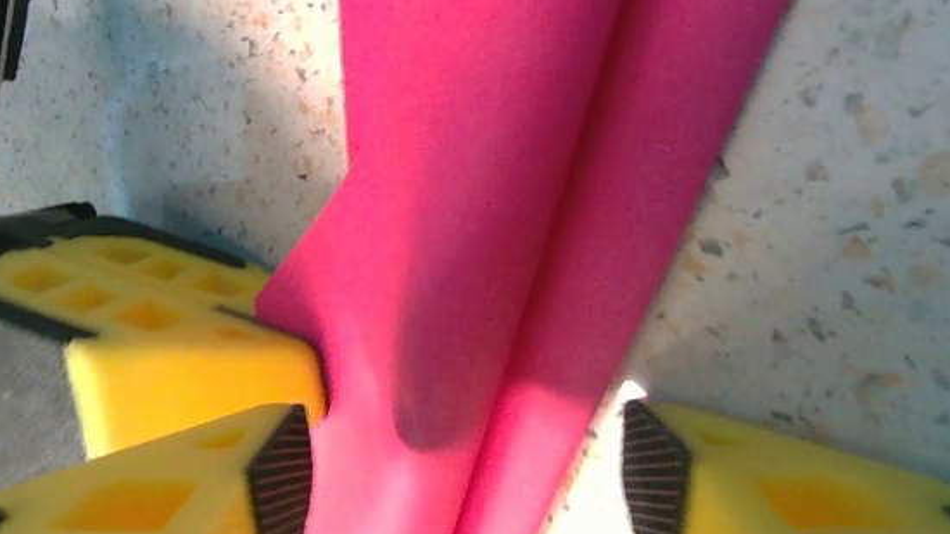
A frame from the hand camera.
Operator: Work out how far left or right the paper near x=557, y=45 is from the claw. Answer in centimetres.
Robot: right: 1.0 cm
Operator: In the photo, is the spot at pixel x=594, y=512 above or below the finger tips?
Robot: below
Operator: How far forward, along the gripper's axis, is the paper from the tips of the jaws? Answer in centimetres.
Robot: 1.1 cm
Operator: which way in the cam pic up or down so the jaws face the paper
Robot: up
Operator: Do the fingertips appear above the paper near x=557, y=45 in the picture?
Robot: no
